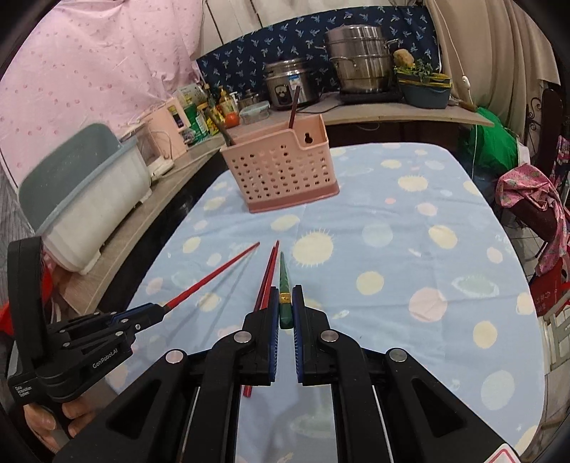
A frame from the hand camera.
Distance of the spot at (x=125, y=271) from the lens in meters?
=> 0.664 m
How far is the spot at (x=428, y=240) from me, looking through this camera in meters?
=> 0.268 m
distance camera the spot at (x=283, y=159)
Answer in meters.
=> 0.359 m
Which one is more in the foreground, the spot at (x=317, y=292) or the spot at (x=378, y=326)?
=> the spot at (x=378, y=326)
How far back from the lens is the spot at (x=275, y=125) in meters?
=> 0.378 m
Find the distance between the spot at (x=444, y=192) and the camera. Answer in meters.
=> 0.324 m
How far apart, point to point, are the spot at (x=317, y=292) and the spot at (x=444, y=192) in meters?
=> 0.296 m
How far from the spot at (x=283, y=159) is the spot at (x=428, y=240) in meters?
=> 0.265 m
